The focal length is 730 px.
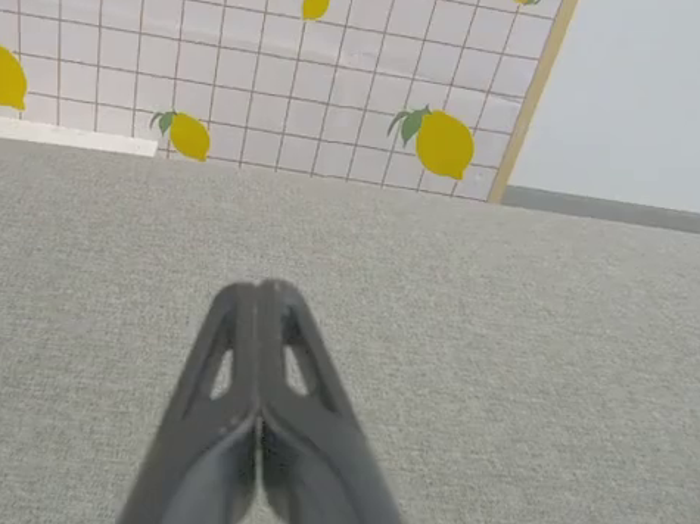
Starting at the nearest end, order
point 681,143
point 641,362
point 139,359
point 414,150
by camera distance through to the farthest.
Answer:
point 139,359 → point 641,362 → point 414,150 → point 681,143

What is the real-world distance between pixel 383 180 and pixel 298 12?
0.831 feet

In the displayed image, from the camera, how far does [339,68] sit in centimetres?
91.7

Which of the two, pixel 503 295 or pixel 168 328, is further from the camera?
pixel 503 295

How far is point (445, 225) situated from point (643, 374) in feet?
0.451

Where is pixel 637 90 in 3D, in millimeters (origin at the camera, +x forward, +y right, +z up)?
(1165, 428, 262)

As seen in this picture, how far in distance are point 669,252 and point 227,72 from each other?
598mm

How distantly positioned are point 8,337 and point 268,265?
5.08 inches

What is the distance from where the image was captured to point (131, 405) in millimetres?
248

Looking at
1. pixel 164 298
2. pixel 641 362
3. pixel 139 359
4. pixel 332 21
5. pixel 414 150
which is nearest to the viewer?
pixel 139 359

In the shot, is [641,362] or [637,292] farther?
[637,292]

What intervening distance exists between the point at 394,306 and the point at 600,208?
1012 mm

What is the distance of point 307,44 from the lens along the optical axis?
897 mm

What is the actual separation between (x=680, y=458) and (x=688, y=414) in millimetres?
31

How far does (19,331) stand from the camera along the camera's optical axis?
0.263 meters

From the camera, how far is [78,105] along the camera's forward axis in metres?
0.900

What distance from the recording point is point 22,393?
24.0 centimetres

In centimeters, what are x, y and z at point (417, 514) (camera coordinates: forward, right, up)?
(24.6, 2.2, -8.4)

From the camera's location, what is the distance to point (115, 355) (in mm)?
267

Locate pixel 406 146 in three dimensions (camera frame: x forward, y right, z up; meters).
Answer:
(0.989, 0.071, 0.157)

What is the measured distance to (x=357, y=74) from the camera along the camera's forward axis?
0.925m

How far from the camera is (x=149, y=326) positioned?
0.937 feet
